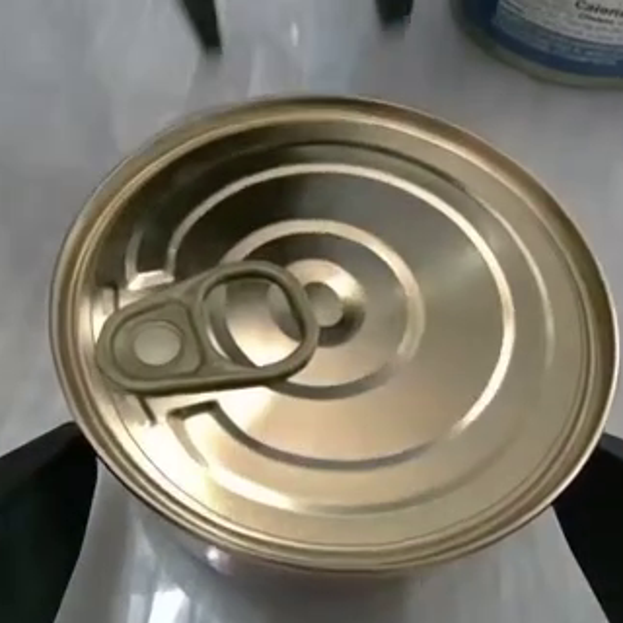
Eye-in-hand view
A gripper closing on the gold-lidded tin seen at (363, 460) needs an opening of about 81 mm.
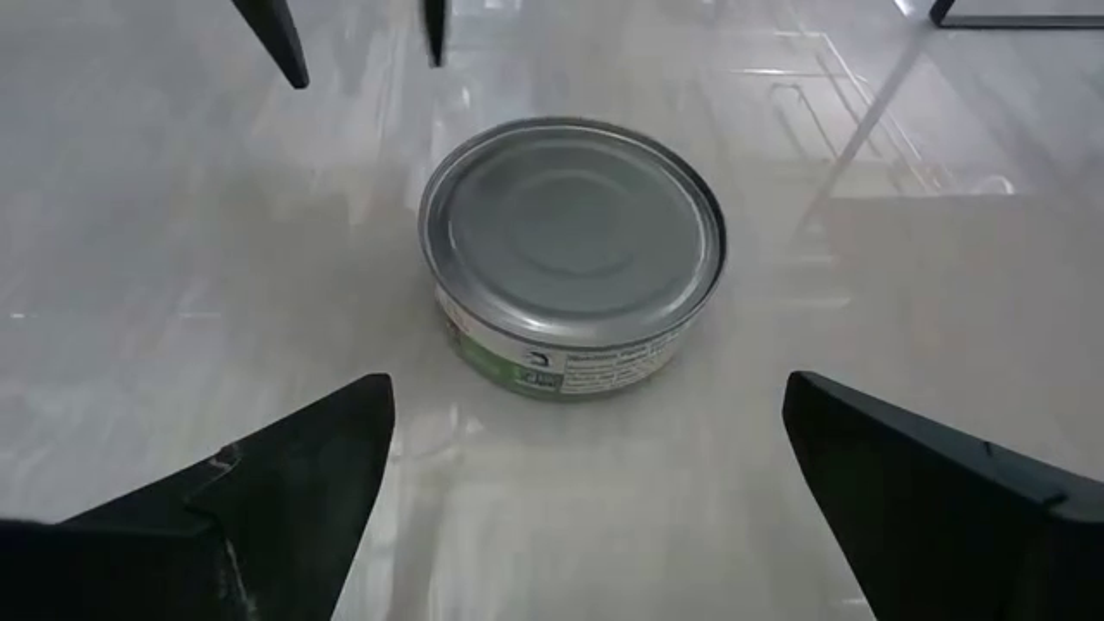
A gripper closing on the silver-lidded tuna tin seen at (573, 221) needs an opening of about 83 mm.
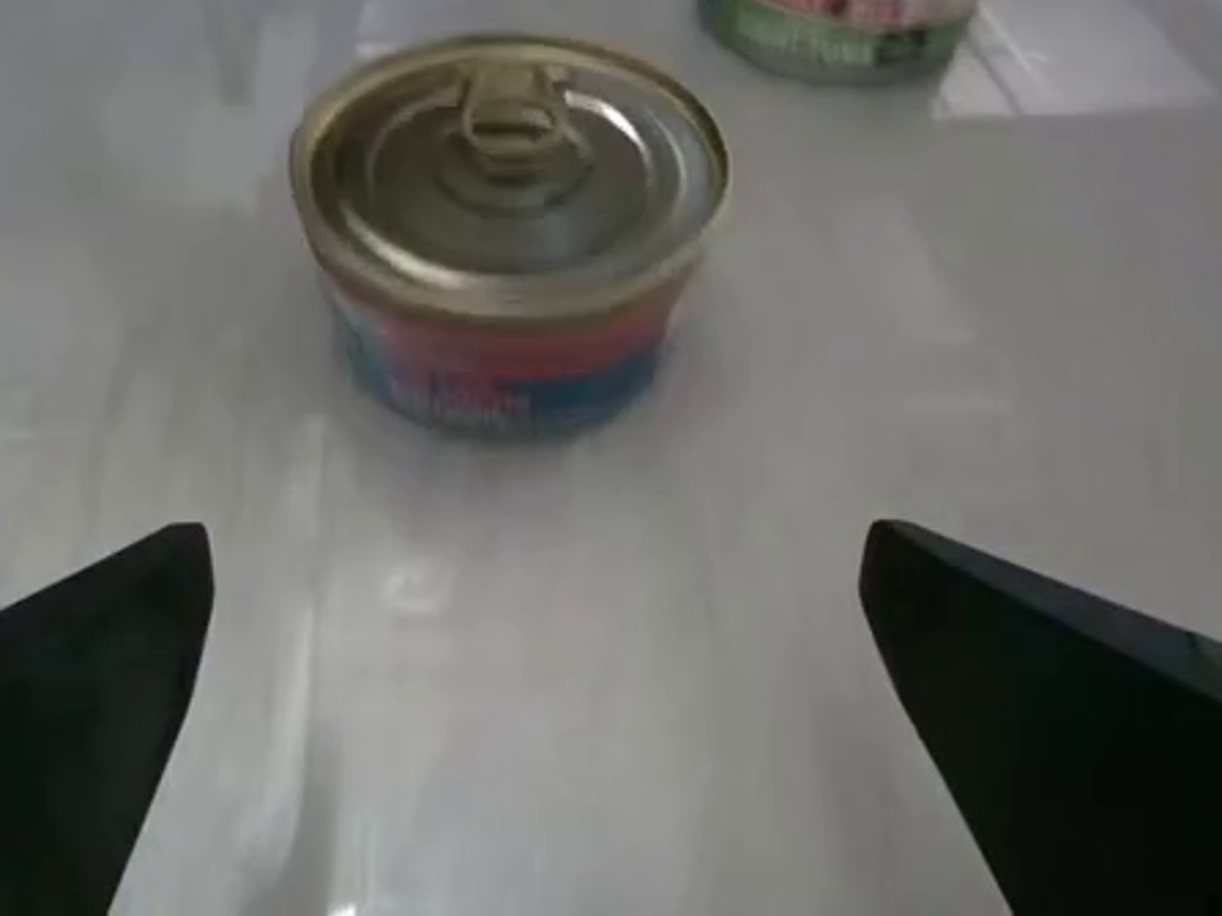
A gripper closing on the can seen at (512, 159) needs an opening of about 73 mm.
